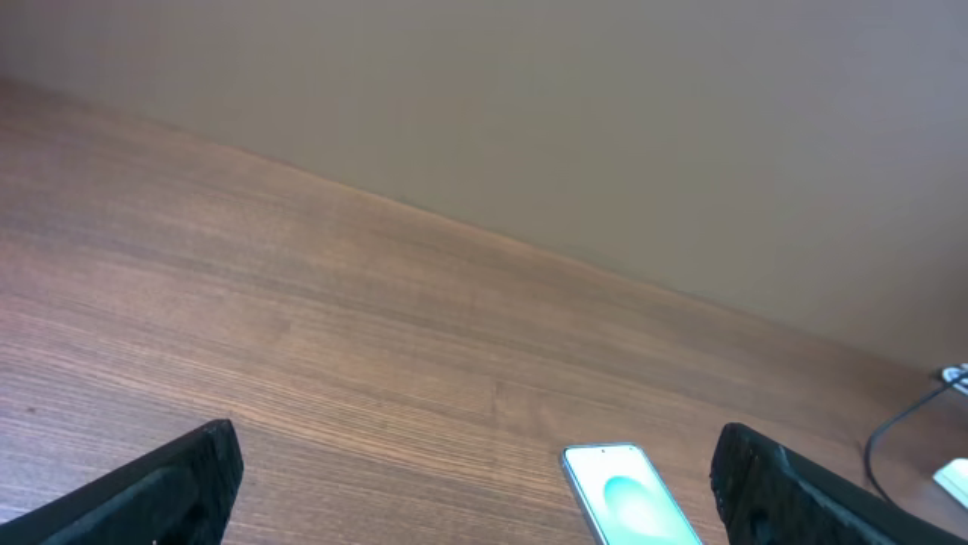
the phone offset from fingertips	Right: 96 millimeters, down: 205 millimeters and forward: 144 millimeters.
